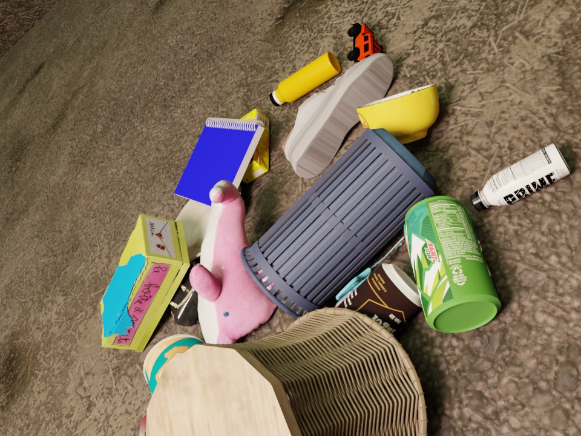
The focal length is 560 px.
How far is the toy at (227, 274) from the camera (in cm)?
84.3
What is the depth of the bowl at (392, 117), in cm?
79.5
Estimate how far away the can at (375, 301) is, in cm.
68.5
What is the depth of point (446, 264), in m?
0.603
